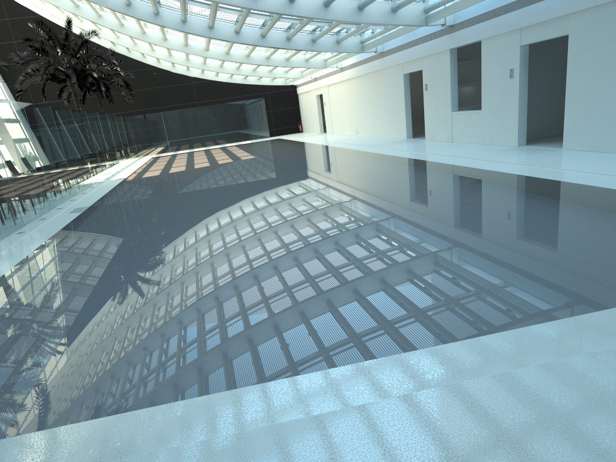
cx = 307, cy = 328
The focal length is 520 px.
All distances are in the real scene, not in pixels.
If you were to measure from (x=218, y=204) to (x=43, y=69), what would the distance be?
18.0 m

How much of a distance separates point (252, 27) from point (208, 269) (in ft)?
55.1

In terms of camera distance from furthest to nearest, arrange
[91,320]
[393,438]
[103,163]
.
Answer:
[103,163], [91,320], [393,438]

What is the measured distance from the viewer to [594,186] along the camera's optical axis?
25.4ft

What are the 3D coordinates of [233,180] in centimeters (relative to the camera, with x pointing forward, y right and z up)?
(1515, -216, 429)

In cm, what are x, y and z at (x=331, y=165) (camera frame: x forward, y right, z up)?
(1540, 70, 480)

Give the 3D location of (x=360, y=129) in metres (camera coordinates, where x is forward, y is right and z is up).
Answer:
(25.37, 2.55, 9.62)

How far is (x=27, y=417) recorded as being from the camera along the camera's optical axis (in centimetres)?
343

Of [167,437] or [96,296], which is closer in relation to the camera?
[167,437]

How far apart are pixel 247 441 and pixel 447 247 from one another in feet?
12.7

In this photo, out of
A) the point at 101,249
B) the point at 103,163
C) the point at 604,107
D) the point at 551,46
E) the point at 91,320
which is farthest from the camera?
the point at 103,163

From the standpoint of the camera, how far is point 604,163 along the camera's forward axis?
30.1 feet

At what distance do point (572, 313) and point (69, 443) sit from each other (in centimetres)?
347

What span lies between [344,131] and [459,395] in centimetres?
2756

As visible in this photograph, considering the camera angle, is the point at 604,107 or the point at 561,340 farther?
the point at 604,107

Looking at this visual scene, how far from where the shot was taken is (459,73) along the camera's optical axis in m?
17.3

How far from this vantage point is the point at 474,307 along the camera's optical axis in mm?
4134

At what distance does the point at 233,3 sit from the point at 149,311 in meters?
11.9

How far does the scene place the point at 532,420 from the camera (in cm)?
261

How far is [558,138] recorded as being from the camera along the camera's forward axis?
1362 centimetres

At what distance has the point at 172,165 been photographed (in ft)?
80.2

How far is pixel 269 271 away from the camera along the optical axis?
5.85 m

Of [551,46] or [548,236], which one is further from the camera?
[551,46]
